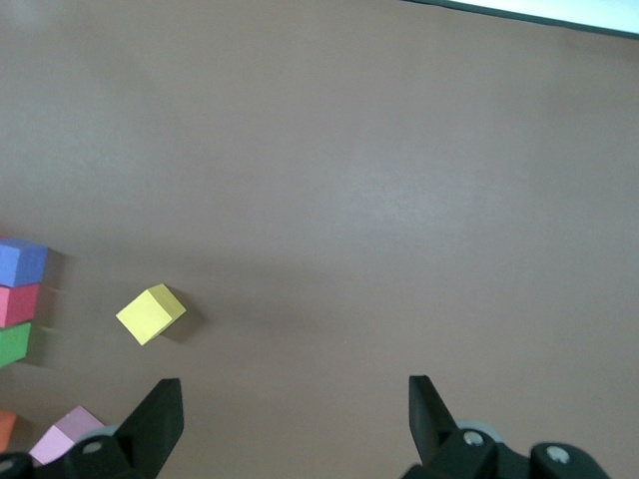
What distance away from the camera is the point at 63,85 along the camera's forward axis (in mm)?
619

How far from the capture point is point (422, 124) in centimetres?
60.6

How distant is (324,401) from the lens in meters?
0.63

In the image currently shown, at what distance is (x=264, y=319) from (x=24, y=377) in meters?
0.42

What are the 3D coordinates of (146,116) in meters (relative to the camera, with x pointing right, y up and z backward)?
(-0.283, 0.201, -0.618)

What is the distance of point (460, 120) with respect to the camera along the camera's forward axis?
1.983 feet

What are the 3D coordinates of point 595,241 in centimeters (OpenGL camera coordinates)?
(43.4, -0.1, -60.7)

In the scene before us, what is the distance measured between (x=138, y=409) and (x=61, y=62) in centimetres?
70.2

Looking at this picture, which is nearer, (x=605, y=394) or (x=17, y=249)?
(x=17, y=249)

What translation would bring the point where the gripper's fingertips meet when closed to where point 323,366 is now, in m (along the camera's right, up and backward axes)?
(0.014, -0.145, -0.464)

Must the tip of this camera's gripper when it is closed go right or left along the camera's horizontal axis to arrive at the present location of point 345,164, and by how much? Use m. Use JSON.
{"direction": "right", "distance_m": 0.049}

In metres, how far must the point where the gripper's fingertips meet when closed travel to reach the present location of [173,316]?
0.47

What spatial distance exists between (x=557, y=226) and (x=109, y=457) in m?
0.67

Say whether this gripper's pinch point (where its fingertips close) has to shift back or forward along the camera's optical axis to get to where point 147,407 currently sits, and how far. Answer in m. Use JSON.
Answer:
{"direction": "back", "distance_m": 0.040}

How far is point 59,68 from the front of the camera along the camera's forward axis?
0.62 metres

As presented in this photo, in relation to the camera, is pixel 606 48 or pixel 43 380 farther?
pixel 43 380

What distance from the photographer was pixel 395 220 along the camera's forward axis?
0.61 metres

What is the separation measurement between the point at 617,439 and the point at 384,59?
715mm

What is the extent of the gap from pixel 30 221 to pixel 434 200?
0.66m

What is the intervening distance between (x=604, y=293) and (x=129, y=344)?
77.5cm

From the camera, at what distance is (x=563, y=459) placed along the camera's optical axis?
93mm

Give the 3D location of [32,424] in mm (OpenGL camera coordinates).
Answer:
(-488, -310, -646)

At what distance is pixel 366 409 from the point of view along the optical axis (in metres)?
0.63

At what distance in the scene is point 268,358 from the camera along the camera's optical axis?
63.0cm
